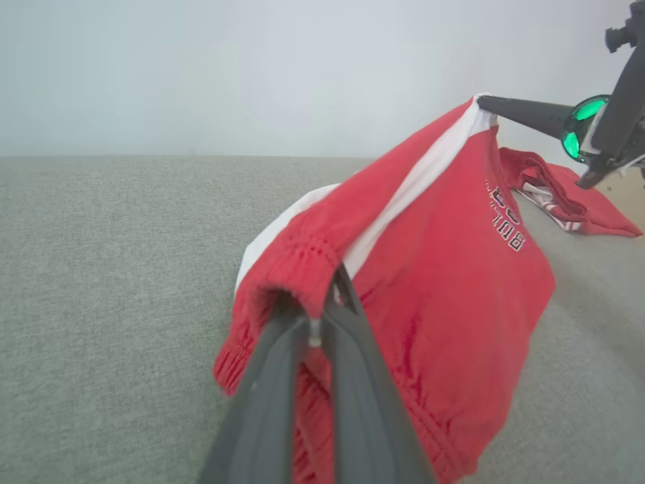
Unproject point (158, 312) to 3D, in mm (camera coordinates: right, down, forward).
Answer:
(-89, 39, 173)

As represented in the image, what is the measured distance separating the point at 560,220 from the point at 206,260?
17.41 inches

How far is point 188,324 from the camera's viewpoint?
0.565 ft

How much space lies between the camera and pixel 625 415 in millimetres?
219

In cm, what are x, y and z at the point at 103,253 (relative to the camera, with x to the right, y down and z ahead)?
(-13.5, 0.7, 19.5)

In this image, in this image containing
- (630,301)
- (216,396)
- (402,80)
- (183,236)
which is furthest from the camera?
(402,80)

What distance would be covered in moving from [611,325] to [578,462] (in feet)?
0.541

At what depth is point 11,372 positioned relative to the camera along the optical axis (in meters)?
0.132

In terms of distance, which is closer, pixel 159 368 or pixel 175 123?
pixel 159 368

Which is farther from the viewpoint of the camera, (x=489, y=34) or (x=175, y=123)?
(x=489, y=34)

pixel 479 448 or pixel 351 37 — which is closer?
pixel 479 448

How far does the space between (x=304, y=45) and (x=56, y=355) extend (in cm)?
47.7

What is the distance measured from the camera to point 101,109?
40.1cm

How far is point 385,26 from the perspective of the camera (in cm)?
51.0

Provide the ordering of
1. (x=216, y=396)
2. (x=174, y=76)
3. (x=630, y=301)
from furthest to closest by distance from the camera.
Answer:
(x=174, y=76)
(x=630, y=301)
(x=216, y=396)

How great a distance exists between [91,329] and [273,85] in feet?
1.407

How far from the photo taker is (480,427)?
170 mm

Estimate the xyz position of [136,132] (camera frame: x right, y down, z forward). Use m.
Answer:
(-0.251, -0.149, 0.435)

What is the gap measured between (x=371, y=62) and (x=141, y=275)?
49.8 centimetres

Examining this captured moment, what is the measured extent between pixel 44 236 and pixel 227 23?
0.352m

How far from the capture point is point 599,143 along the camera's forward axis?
21.8cm

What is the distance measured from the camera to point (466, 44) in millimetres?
597

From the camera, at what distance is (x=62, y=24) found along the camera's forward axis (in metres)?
0.337
